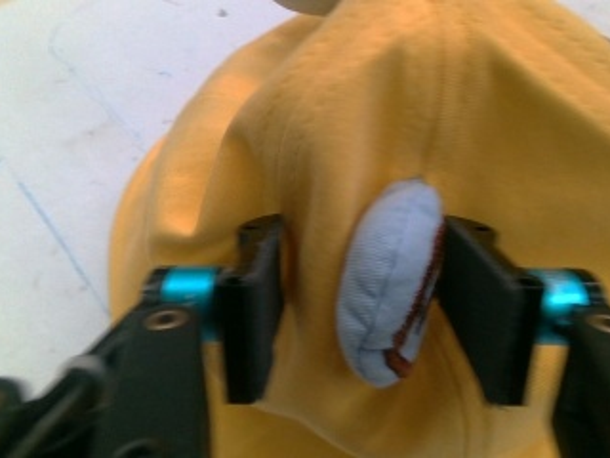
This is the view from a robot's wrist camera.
Input: Is it the case that the surface at x=71, y=258 lies farther from the camera than the surface at x=143, y=83?
A. Yes
B. No
Output: B
Input: what is distance of the surface at x=39, y=100 to the camera
A. 3.2 inches
B. 5.3 inches
C. 8.8 inches
Output: C
Input: So which is further, the surface at x=25, y=317 or the surface at x=40, y=83?
A. the surface at x=25, y=317
B. the surface at x=40, y=83
Output: B
Input: Please compare the surface at x=355, y=331 and the surface at x=20, y=304 and say which is nearer to the camera.
A. the surface at x=355, y=331
B. the surface at x=20, y=304
Output: A
Input: For the log: distance between the surface at x=39, y=100 and the surface at x=40, y=83?
A. 0.9 inches
B. 0.5 inches
Output: B
